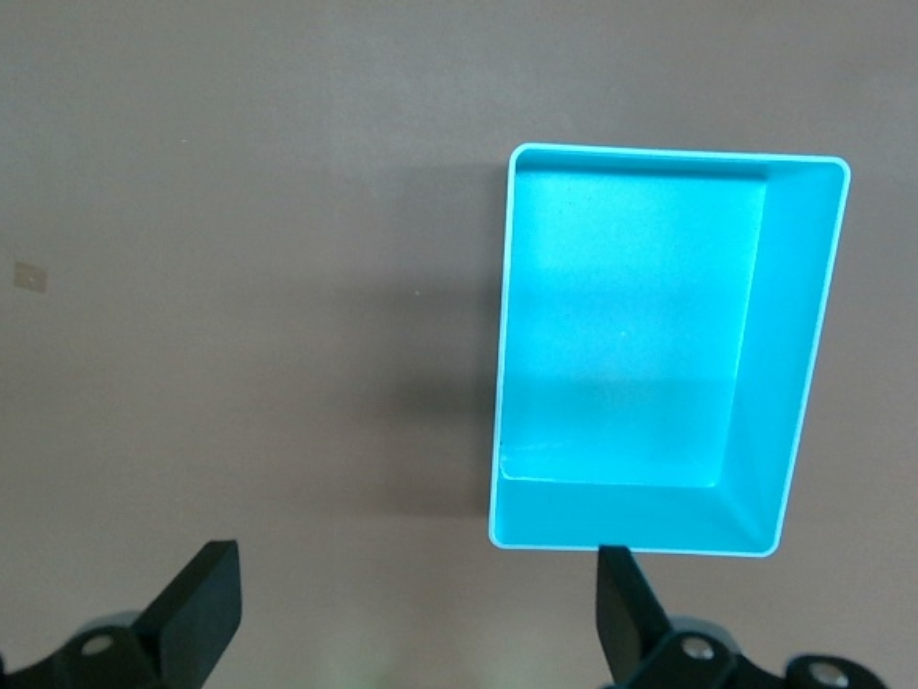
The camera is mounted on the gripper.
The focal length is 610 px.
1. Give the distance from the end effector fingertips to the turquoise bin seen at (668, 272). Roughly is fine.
approx. 44 centimetres
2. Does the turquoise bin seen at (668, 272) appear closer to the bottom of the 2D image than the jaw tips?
no
